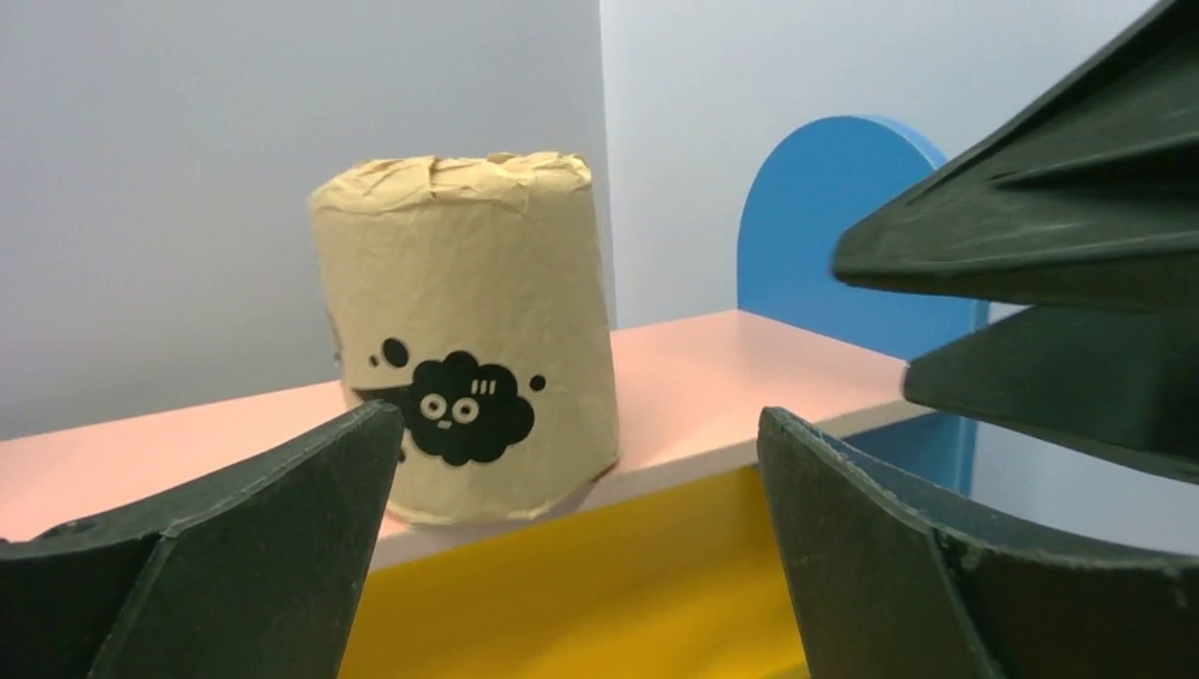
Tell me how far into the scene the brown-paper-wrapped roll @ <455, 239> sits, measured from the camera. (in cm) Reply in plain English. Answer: The brown-paper-wrapped roll @ <455, 239> appears at a camera distance of 18.2 cm.
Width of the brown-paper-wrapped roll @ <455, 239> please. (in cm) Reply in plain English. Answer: The width across the brown-paper-wrapped roll @ <455, 239> works out to 9.3 cm.
